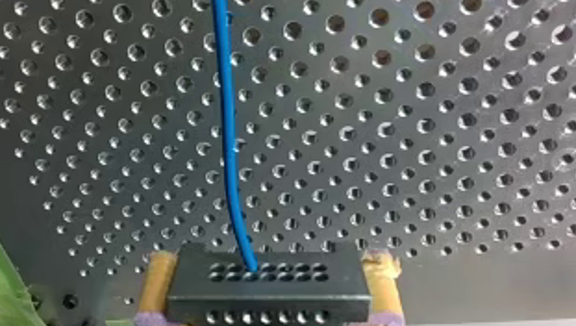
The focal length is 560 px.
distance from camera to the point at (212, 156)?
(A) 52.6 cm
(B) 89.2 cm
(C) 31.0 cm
(C)

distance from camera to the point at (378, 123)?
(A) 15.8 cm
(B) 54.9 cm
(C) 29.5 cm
(C)

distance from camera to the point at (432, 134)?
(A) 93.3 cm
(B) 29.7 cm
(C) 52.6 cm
(B)

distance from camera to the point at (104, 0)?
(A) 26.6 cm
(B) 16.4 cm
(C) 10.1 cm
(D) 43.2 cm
(A)

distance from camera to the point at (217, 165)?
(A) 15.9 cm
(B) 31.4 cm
(B)

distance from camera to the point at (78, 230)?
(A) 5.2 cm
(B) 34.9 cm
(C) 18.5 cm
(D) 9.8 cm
(B)

